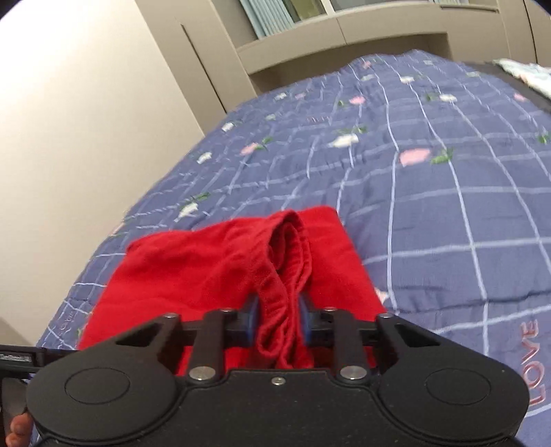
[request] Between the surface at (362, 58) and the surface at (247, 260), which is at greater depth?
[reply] surface at (362, 58)
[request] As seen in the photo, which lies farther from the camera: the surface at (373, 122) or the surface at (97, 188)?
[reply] surface at (97, 188)
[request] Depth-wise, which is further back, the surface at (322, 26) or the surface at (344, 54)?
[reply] surface at (344, 54)
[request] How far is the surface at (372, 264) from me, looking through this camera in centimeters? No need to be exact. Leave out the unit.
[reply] 19
